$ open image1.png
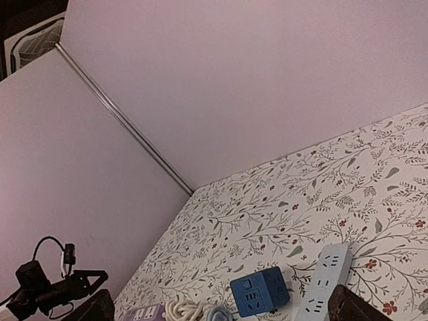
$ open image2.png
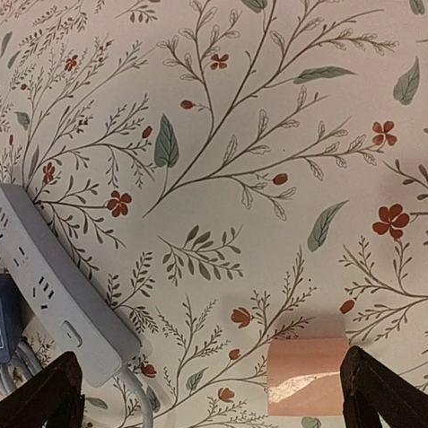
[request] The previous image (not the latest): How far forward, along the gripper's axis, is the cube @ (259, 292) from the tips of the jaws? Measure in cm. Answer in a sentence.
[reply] The gripper's remaining advance to be level with the cube @ (259, 292) is 15.8 centimetres.
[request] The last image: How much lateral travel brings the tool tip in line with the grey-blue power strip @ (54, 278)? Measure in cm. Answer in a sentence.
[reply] To line the gripper up with the grey-blue power strip @ (54, 278), it needs to move 10.2 centimetres to the left.
